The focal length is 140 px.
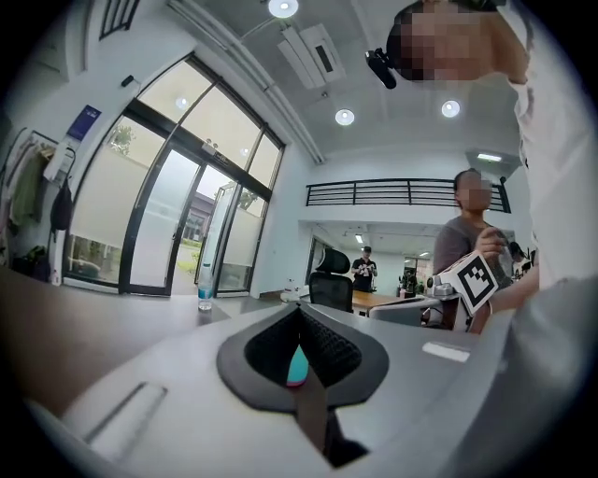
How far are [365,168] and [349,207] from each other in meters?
1.42

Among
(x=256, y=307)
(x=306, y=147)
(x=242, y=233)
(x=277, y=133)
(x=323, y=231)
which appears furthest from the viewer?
(x=323, y=231)

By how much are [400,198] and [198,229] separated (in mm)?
4724

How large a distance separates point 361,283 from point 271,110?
4.40m

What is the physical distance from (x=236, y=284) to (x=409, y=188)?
15.959 feet

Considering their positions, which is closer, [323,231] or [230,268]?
[230,268]

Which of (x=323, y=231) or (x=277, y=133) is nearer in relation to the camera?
(x=277, y=133)

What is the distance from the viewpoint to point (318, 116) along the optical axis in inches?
143.88

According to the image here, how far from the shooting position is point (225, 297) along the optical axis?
2.61 metres

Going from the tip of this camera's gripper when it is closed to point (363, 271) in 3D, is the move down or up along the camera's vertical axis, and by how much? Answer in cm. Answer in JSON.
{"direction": "down", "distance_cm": 53.4}

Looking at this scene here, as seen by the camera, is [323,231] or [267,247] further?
[323,231]

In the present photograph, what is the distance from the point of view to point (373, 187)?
353.9cm

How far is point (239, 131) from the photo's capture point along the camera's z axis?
256.5cm

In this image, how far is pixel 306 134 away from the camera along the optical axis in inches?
144.81

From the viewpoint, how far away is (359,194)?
3.72 metres

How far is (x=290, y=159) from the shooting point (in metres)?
3.70

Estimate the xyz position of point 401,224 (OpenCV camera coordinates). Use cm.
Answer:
(251.8, -29.6, 304.2)

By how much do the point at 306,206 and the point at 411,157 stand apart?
3566 mm

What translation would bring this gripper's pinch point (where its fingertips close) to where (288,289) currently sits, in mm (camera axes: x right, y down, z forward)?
(-312, 1452, 3715)

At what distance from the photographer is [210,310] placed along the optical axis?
540 millimetres

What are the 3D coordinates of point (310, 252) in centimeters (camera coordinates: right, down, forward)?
(44.8, 62.2, 542.3)

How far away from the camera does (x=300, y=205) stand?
439.4 cm

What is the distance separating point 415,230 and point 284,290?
4.21m

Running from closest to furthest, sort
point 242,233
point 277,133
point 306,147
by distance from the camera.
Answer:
point 242,233 → point 277,133 → point 306,147

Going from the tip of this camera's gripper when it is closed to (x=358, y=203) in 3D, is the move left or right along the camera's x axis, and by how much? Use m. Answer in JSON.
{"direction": "right", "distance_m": 1.629}

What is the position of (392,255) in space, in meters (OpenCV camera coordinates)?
(4.771, 0.962, 6.406)

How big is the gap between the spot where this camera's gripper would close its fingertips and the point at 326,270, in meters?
0.92
